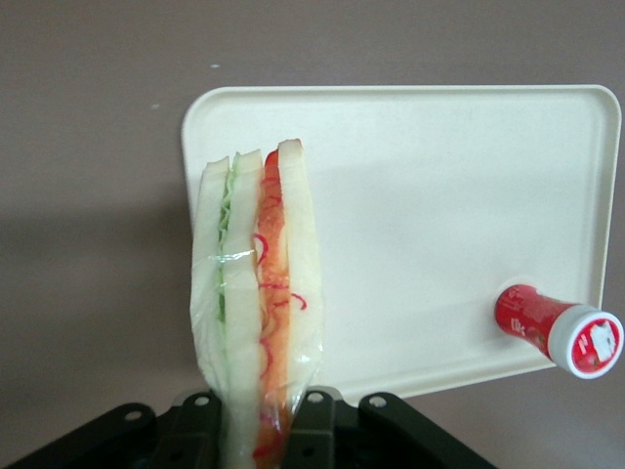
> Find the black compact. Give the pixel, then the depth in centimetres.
I can't see the black compact here.
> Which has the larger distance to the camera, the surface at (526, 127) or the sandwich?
Farther: the surface at (526, 127)
